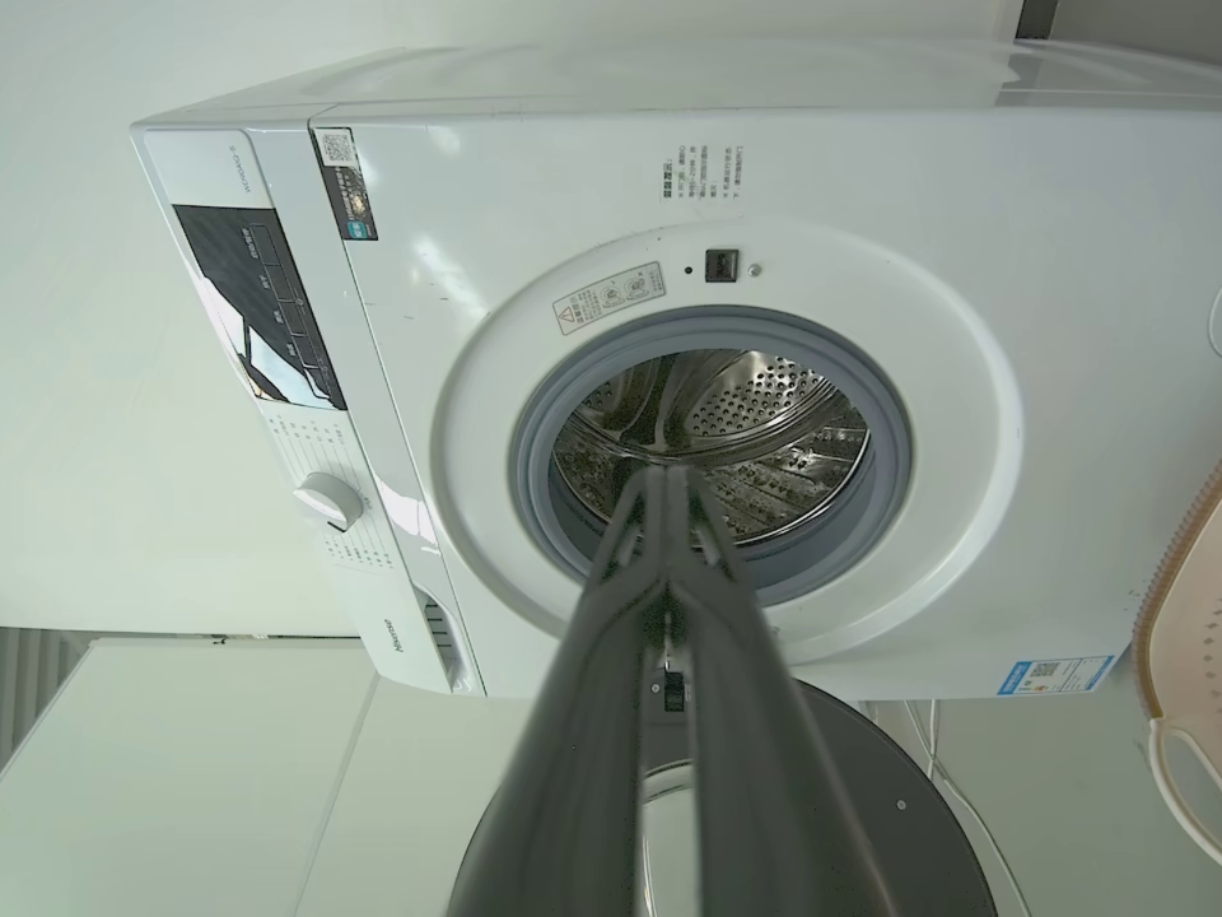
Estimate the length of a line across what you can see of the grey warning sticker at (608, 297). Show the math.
True size ≈ 8.1 cm
Edge pixels: (557, 318), (662, 275)
Size in pixels = sqrt((662 - 557)^2 + (318 - 275)^2) = 113 px
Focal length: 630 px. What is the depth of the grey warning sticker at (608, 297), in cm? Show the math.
Depth = focal length * true size / size in pixels = 630 * 8.1 / 113 = 45.2 cm
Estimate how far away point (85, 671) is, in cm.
166.4
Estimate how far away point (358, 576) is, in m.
0.627
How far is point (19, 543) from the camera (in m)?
1.505
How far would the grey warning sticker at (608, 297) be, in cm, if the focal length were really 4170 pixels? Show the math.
Depth = focal length * true size / size in pixels = 4170 * 8.1 / 113 = 298.9 cm
